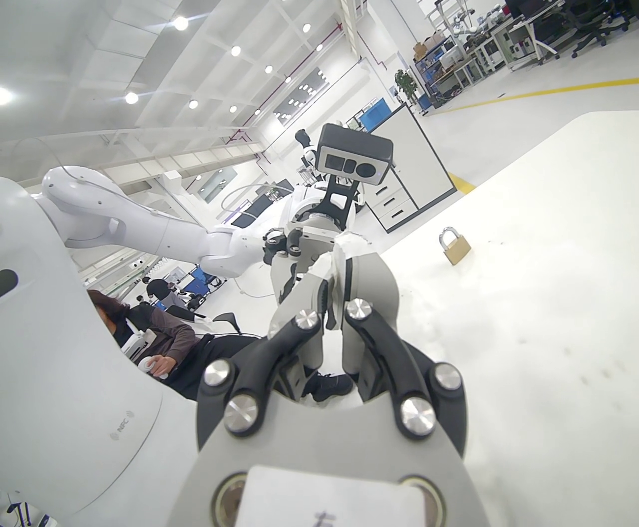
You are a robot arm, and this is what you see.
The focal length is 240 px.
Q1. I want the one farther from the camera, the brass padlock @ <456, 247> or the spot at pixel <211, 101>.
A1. the spot at pixel <211, 101>

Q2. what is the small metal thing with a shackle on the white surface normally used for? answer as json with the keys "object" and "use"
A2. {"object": "padlock", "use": "locking things like doors, lockers or boxes shut"}

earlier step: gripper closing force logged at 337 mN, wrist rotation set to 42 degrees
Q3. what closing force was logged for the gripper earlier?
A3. the gripper closing force was logged at 337 mN.

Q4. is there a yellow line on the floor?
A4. yes, there's a yellow line on the floor in the background.

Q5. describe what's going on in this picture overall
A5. a robot's gripper is in the foreground, next to a white surface with a small padlock on it. behind it there's another white robot arm with a gripper and a camera-like unit, and a seated person is partly visible at the left. the room looks like a bright lab or workshop with ceiling lights, desks and cabinets.

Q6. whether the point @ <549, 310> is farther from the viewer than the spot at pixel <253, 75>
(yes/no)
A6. no

